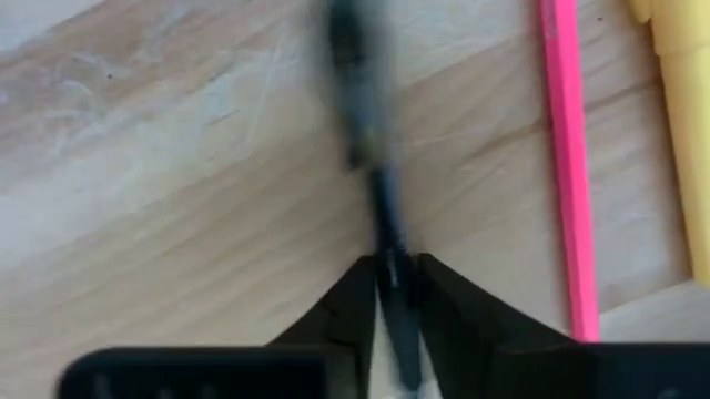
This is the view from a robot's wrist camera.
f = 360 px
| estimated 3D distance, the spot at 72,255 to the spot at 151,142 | 0.04 m |
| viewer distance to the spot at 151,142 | 0.07 m |
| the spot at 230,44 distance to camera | 0.07 m |
